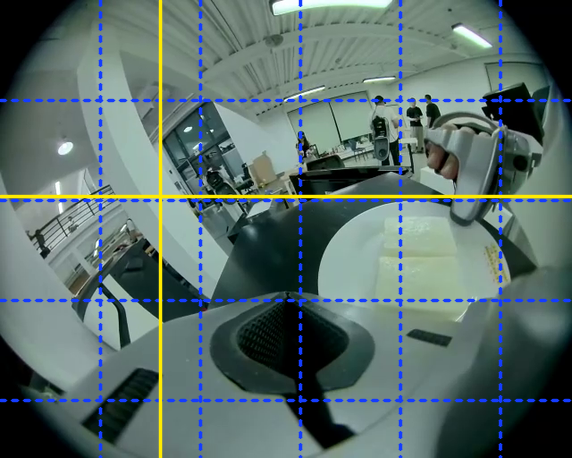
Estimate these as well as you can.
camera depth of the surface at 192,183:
16.9ft
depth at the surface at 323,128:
14.2ft
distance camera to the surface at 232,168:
16.7ft
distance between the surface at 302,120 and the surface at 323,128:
2.7ft
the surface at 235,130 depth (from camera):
13.8ft
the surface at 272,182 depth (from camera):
16.6ft
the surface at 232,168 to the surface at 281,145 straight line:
7.2ft
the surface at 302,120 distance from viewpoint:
13.7ft
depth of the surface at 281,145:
15.2ft
